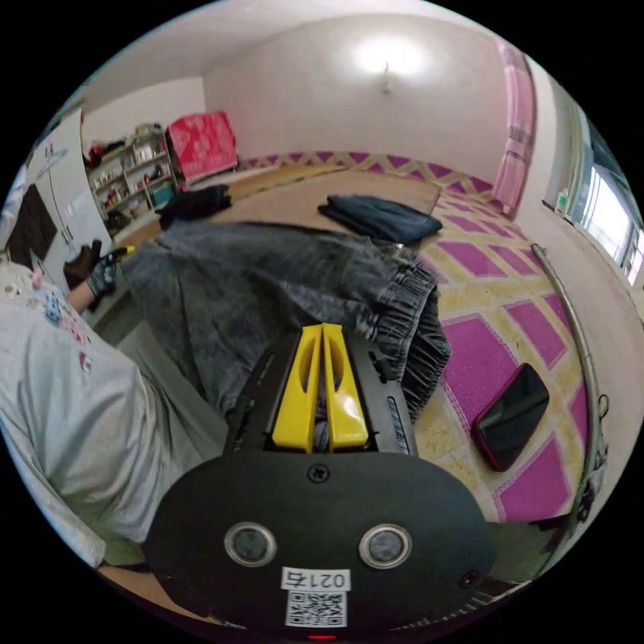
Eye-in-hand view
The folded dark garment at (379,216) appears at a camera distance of 20.9 in.
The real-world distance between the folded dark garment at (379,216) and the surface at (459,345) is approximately 18.0 in.
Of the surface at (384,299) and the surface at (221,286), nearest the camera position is the surface at (384,299).
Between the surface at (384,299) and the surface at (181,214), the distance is 41.7 in.
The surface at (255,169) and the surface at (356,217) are 109.2 in apart.
